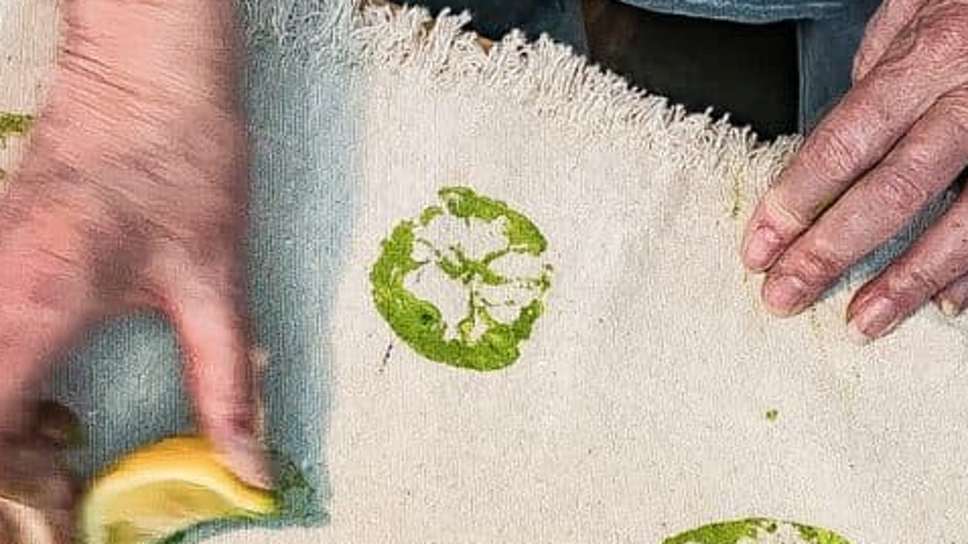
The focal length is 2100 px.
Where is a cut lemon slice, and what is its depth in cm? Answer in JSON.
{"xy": [161, 504], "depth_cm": 63.0}
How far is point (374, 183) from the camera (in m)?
0.70
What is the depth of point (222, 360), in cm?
61.0
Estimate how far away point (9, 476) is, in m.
0.61
